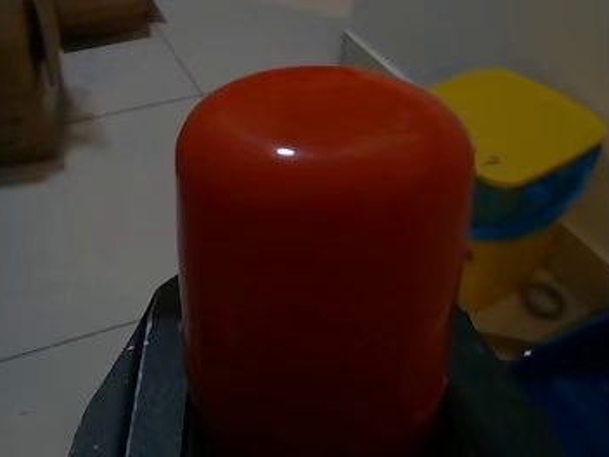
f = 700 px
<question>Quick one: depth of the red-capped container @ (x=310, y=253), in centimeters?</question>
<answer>Roughly 6.0 centimeters.</answer>
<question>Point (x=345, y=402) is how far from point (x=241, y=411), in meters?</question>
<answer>Somewhere around 0.010 meters.</answer>
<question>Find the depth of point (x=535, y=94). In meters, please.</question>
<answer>That's 1.008 meters.</answer>
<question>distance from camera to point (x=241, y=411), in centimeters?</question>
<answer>Approximately 6.8 centimeters.</answer>
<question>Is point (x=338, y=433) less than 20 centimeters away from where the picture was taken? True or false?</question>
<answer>True.</answer>
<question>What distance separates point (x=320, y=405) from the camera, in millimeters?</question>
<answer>I'd say 66 millimeters.</answer>
